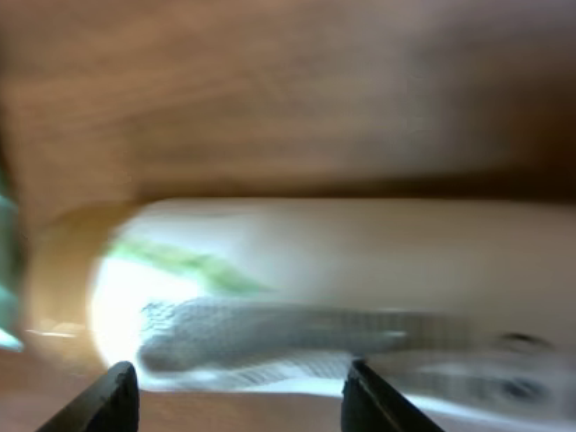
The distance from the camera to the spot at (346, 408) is 9.2cm.
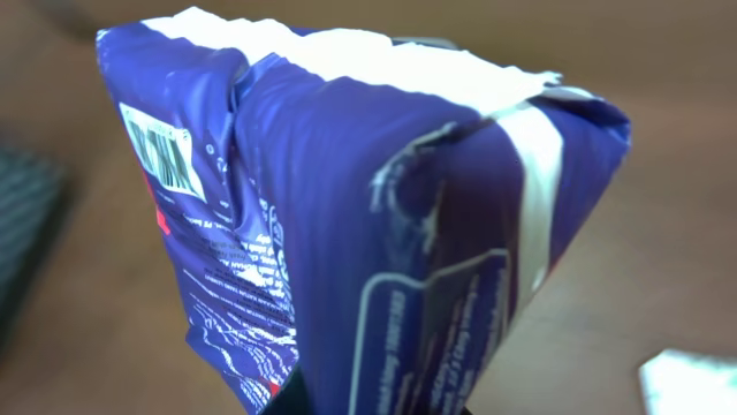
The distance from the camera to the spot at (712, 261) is 32.9cm.
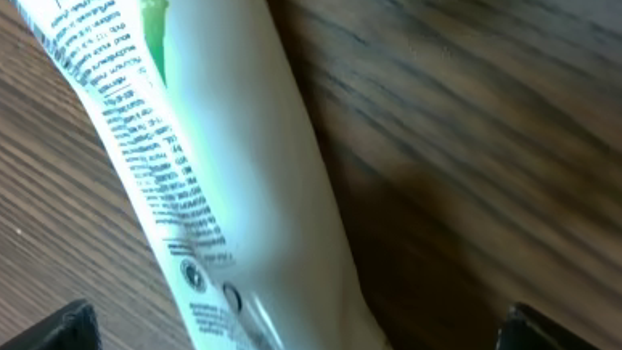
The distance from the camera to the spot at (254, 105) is 10.2cm.
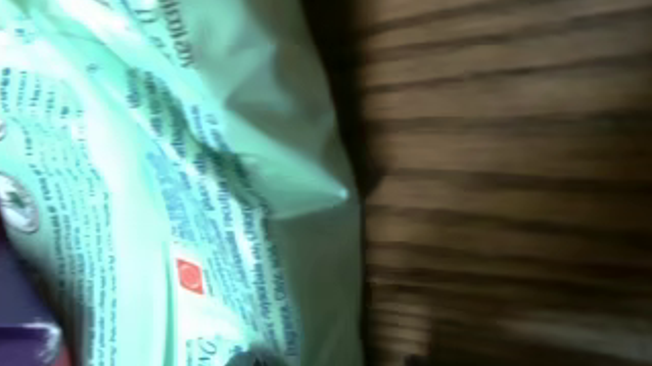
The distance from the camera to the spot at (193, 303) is 9.9cm.
